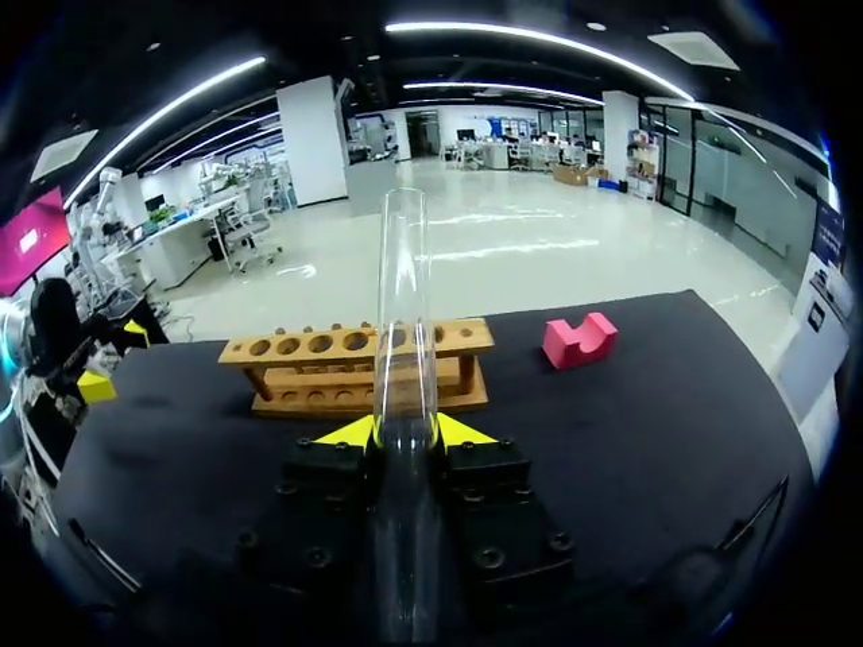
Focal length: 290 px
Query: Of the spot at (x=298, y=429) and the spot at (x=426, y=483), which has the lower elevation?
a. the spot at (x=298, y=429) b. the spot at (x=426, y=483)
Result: a
